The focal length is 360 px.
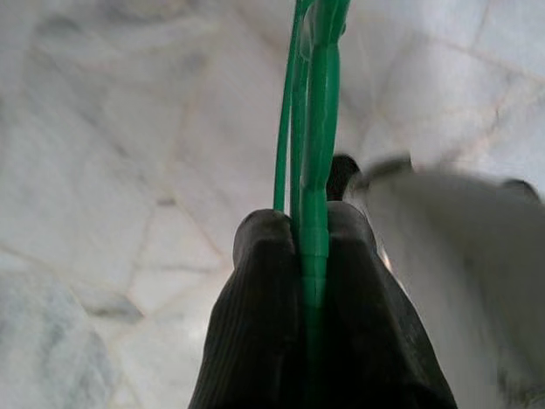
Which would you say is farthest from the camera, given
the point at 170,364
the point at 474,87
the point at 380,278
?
the point at 170,364

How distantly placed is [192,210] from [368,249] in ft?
1.956

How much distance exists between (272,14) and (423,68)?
0.268 meters

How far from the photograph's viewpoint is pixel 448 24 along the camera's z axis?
1.891 ft

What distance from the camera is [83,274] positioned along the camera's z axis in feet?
2.216

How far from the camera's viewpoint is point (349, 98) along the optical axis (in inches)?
23.31

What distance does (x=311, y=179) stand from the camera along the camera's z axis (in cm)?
7.1

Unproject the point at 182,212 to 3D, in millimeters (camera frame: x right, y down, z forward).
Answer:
(-164, 15, 643)

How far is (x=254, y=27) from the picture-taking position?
595 mm

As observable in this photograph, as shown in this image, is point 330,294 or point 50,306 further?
point 50,306

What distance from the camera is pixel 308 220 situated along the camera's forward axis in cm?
7.1

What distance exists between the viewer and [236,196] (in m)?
0.631

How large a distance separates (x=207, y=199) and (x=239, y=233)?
0.564 m

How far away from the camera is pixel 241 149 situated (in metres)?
0.620

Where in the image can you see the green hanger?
[309, 125]

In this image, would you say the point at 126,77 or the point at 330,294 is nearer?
the point at 330,294

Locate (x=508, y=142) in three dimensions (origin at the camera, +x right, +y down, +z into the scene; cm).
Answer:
(39.9, -10.4, 58.8)

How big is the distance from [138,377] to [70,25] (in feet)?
2.191
